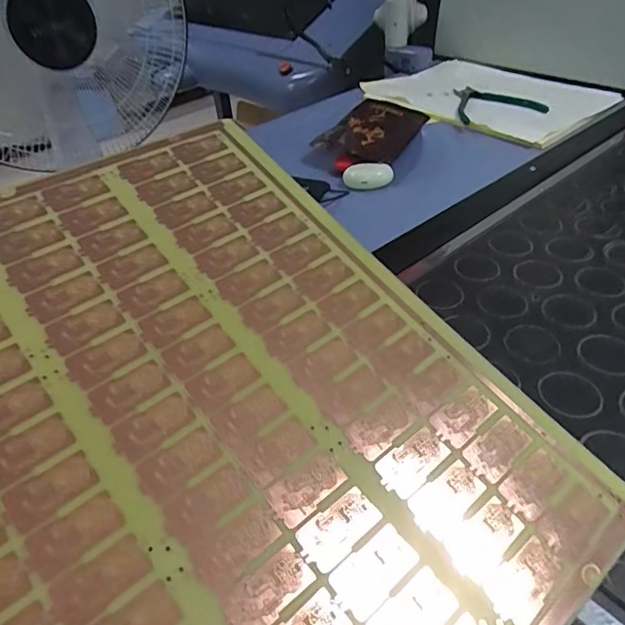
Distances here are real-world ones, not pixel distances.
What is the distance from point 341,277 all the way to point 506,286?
17.6 centimetres

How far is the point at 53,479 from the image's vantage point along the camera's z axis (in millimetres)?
254

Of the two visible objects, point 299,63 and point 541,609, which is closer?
point 541,609

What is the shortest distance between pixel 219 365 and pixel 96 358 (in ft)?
0.23

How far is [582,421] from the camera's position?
0.34 metres

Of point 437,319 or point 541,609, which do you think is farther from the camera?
point 437,319

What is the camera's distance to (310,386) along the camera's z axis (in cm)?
30.6

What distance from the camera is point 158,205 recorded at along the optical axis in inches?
14.28

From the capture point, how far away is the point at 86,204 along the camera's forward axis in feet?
1.15

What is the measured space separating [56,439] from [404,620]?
0.20 meters

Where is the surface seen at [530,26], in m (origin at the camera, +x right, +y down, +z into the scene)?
(0.425, -0.558, 0.999)

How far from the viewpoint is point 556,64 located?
1.06 meters

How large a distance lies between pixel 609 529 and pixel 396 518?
11.7cm

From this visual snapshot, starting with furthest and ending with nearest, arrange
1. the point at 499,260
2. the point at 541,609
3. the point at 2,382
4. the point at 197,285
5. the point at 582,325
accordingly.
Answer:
the point at 499,260
the point at 582,325
the point at 197,285
the point at 2,382
the point at 541,609

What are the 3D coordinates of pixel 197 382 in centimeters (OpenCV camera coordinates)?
(-6.7, 4.1, 29.5)

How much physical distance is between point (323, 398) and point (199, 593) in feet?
0.39

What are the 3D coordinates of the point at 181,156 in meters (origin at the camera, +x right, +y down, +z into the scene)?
(-0.102, -0.122, 0.395)

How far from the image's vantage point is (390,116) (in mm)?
740

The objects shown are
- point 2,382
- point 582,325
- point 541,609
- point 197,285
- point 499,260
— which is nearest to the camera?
point 541,609

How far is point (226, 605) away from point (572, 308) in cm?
34.8

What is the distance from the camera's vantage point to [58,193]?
0.35 m

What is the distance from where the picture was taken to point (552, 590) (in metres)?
0.25

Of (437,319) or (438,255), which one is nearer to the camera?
(437,319)
